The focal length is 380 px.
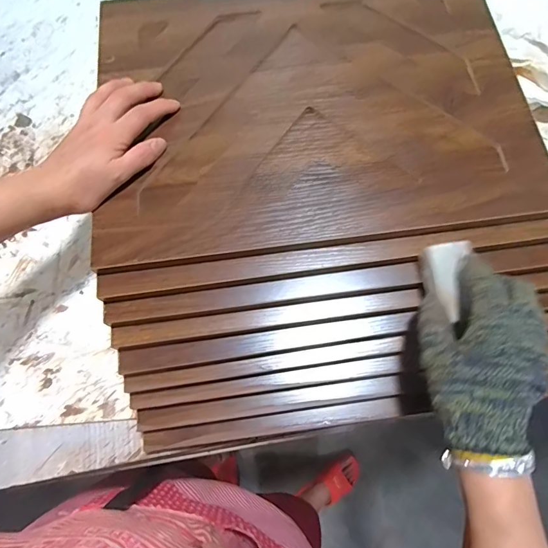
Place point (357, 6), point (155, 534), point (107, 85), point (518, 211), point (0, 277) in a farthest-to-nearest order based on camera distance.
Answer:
point (0, 277) → point (357, 6) → point (107, 85) → point (518, 211) → point (155, 534)

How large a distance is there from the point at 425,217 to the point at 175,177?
23.4 cm

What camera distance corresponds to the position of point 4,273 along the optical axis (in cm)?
48.2

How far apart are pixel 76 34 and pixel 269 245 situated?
52.5 centimetres

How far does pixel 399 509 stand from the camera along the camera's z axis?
3.689 ft

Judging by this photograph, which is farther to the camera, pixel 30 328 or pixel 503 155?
pixel 30 328

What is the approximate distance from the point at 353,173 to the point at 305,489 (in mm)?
1071

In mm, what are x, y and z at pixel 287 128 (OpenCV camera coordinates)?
(14, -143, 381)

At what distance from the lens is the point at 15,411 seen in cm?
42.4

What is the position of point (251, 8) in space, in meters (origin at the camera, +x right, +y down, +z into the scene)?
(-0.024, -0.296, 0.438)

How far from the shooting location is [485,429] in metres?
0.262

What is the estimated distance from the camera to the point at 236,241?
1.108 feet

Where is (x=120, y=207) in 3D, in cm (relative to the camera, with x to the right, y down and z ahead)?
(-14.0, -6.0, 35.7)

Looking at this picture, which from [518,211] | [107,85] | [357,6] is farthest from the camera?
[357,6]

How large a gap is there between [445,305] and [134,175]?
0.301 metres

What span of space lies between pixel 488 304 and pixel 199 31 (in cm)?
40.6

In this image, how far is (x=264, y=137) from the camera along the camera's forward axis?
37.8 cm

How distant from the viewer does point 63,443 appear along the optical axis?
41.2 centimetres

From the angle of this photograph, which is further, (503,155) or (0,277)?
(0,277)

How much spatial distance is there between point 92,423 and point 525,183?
0.496 m

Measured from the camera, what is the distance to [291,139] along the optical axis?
1.233ft

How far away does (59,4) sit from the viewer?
62.2 cm

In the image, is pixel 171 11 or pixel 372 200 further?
pixel 171 11
